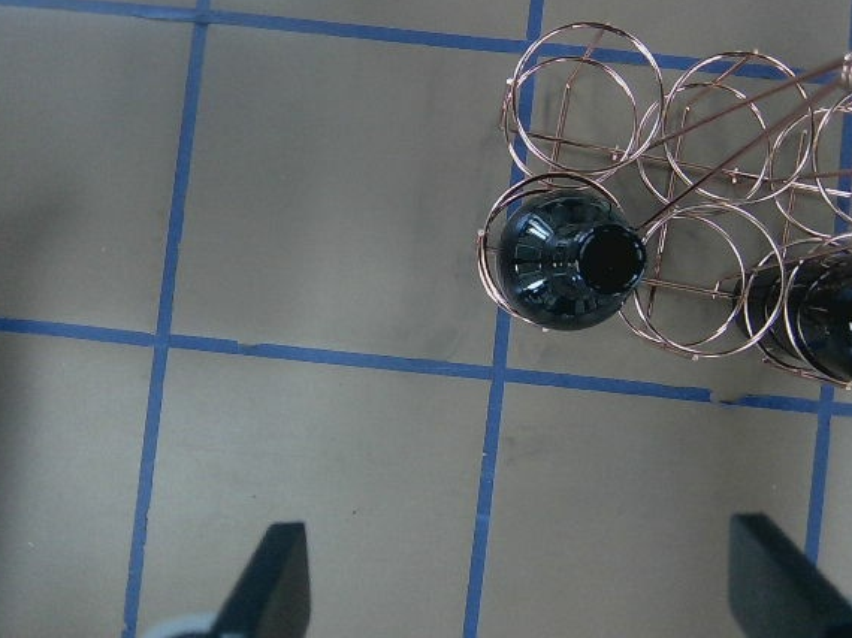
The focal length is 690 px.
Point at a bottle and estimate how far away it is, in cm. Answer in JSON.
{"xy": [570, 253], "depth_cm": 25.8}
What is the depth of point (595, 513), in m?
0.50
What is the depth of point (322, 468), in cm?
49.8
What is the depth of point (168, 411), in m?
0.50
